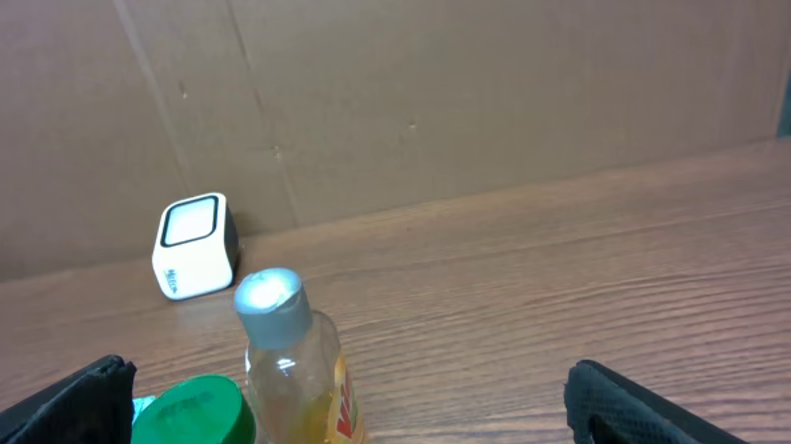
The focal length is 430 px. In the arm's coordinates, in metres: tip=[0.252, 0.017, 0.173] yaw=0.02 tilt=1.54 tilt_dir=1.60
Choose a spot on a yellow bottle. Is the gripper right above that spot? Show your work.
Yellow bottle: pixel (300, 379)
Where the gripper would land: below the picture
Gap right in the picture ≈ -0.043 m
Gap up in the picture ≈ 0.073 m
Picture right, in the arm's axes = (cos(yaw), sin(yaw)) = (cos(0.02), sin(0.02)) = (1.000, 0.020)
Picture up, in the arm's axes = (-sin(yaw), cos(yaw)) = (-0.020, 1.000)
Move = gap right × picture right + gap up × picture up = -0.043 × (1.000, 0.020) + 0.073 × (-0.020, 1.000) = (-0.044, 0.072) m
Goal = tip + move = (0.252, 0.017) + (-0.044, 0.072) = (0.208, 0.089) m
Distance to move = √((-0.044)² + 0.072²) = 0.084 m
Lined up (within 0.02 m)? 0.084 ≥ 0.02, so no
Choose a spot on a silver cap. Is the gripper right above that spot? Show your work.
Silver cap: pixel (271, 299)
Where the gripper would land: below the picture
Gap right in the picture ≈ -0.045 m
Gap up in the picture ≈ 0.081 m
Picture right, in the arm's axes = (cos(yaw), sin(yaw)) = (cos(0.02), sin(0.02)) = (1.000, 0.020)
Picture up, in the arm's axes = (-sin(yaw), cos(yaw)) = (-0.020, 1.000)
Move = gap right × picture right + gap up × picture up = -0.045 × (1.000, 0.020) + 0.081 × (-0.020, 1.000) = (-0.047, 0.080) m
Goal = tip + move = (0.252, 0.017) + (-0.047, 0.080) = (0.205, 0.097) m
Distance to move = √((-0.047)² + 0.080²) = 0.093 m
Lined up (within 0.02 m)? 0.093 ≥ 0.02, so no
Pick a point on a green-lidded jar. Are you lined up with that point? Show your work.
Green-lidded jar: pixel (194, 428)
Where the gripper would land: below the picture
Gap right in the picture ≈ -0.117 m
Gap up in the picture ≈ 0.089 m
Picture right, in the arm's axes = (cos(yaw), sin(yaw)) = (cos(0.02), sin(0.02)) = (1.000, 0.020)
Picture up, in the arm's axes = (-sin(yaw), cos(yaw)) = (-0.020, 1.000)
Move = gap right × picture right + gap up × picture up = -0.117 × (1.000, 0.020) + 0.089 × (-0.020, 1.000) = (-0.119, 0.087) m
Goal = tip + move = (0.252, 0.017) + (-0.119, 0.087) = (0.133, 0.104) m
Distance to move = √((-0.119)² + 0.087²) = 0.147 m
Lined up (within 0.02 m)? 0.147 ≥ 0.02, so no
